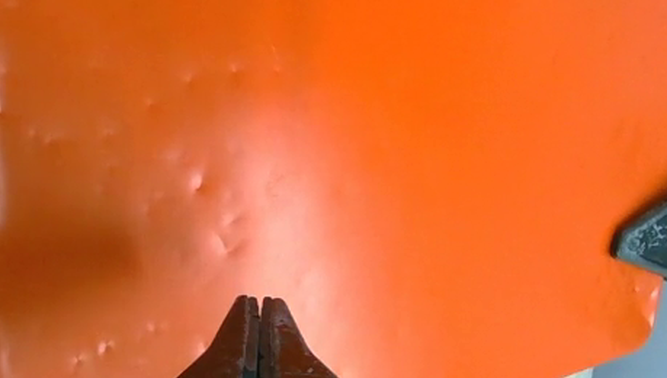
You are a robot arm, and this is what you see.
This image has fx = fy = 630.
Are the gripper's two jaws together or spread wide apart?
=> Close together
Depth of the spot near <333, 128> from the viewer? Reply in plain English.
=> It's roughly 19.7 centimeters from the lens.
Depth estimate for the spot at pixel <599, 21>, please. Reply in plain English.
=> About 26.8 centimeters from the camera.
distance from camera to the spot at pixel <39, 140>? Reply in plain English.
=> Approximately 14.3 centimeters.
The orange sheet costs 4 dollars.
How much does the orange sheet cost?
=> 4 dollars
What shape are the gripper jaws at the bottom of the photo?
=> They taper upward to a narrow, blunt tip.
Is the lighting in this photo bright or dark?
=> Bright
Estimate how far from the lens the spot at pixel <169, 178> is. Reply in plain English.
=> 16.4 centimeters, roughly.
